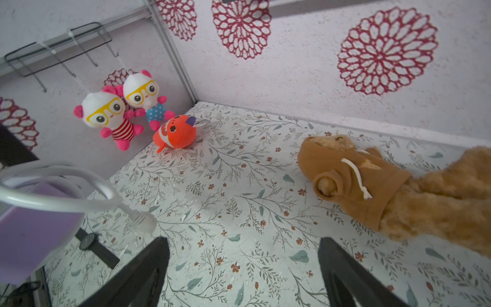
Prompt: What's the z-distance of the brown plush toy from the camera? (in inches)
Response: Estimated at 8.7 in.

Prompt: Tell me which way, left or right, the TCP should go for the brown plush toy.
Response: right

